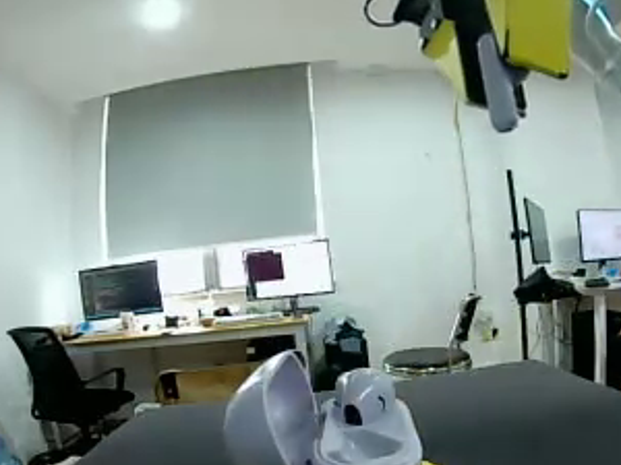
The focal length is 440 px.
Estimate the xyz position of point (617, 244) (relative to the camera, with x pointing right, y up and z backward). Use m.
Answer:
(2.019, -0.010, -2.379)

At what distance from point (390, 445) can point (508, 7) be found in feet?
0.367

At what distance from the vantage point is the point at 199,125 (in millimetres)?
3075

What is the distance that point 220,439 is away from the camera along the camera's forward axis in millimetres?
478

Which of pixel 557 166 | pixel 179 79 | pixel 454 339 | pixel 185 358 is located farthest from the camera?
pixel 179 79

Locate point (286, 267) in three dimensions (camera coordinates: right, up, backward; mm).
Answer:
(-148, -216, -2701)

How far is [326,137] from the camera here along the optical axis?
3.032 meters

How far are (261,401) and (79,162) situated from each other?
355.0cm

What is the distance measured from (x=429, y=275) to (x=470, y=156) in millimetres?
937

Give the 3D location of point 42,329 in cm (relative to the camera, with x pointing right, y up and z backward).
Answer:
(-130.2, -40.2, -177.3)

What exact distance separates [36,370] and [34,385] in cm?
10.2

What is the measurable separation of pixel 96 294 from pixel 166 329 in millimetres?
811

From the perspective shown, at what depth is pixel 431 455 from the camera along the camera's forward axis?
0.357 m

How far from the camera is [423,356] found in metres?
1.595

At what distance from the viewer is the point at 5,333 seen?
80.08 inches

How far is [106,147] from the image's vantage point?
3101mm

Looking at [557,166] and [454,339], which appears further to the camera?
[557,166]

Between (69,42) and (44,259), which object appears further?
(44,259)

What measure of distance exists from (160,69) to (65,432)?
2466 millimetres

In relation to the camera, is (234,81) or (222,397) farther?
(234,81)

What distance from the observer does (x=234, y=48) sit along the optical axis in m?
2.752

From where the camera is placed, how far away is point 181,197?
3.031 metres

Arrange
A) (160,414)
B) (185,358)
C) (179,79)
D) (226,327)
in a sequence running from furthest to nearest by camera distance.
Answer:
(179,79)
(185,358)
(226,327)
(160,414)
